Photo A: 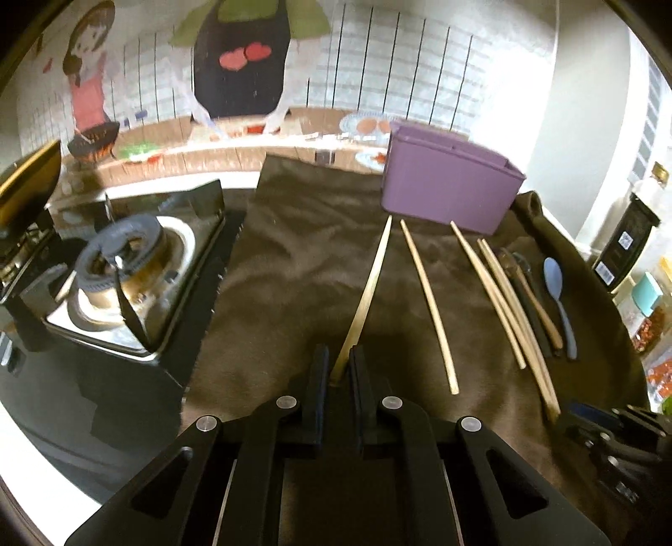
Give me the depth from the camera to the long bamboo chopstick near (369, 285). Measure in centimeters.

approx. 22.5 cm

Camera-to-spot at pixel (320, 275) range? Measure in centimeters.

approx. 23.0 cm

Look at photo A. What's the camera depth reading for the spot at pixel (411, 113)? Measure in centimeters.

approx. 34.0 cm

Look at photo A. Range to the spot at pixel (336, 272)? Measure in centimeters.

approx. 23.6 cm

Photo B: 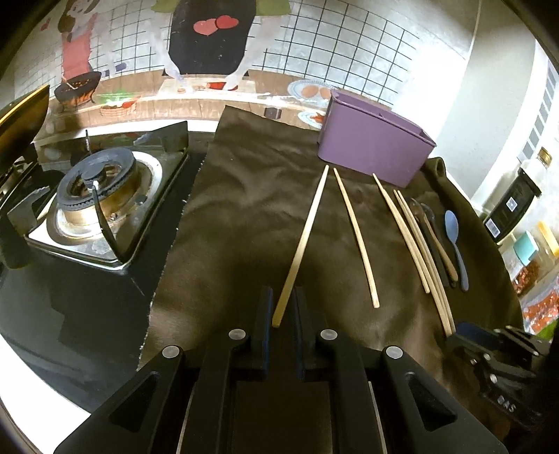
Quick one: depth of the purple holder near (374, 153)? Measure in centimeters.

approx. 29.8 cm

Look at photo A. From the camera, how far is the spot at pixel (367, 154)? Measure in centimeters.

approx. 38.7 cm

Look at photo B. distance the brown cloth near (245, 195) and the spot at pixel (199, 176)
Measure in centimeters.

approx. 6.3 cm

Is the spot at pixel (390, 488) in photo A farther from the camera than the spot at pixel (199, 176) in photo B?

no

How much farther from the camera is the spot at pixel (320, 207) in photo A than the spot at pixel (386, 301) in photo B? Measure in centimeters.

11.5 cm

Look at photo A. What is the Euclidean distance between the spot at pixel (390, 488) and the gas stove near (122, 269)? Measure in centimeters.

approx. 27.3 cm

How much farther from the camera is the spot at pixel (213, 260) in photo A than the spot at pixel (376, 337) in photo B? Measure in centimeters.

8.3 cm

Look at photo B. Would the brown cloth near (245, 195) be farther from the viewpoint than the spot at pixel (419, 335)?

yes

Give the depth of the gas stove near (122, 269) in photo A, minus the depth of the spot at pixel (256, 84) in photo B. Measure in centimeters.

-16.3 cm

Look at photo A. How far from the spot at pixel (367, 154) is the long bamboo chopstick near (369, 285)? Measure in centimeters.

approx. 27.0 cm

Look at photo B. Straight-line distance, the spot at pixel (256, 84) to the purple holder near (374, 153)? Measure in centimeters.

approx. 25.8 cm

